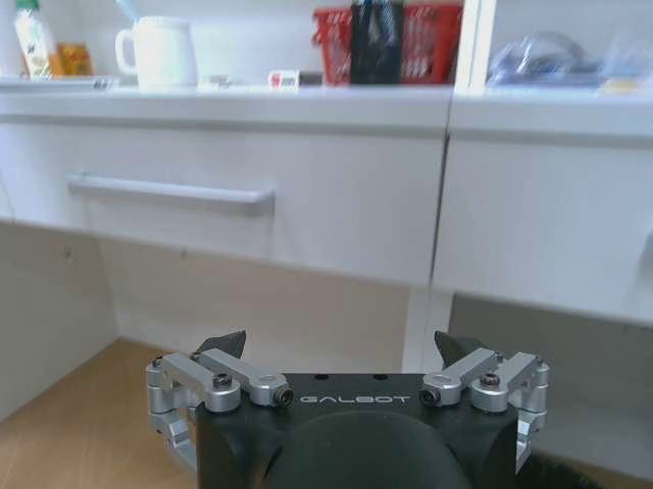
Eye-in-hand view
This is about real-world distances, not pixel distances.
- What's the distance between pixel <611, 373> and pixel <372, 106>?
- about 81.9cm
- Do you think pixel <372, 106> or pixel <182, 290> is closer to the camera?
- pixel <372, 106>
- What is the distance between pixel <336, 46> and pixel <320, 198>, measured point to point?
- about 47.3cm
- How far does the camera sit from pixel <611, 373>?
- about 79.5cm
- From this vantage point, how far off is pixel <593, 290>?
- about 29.5cm
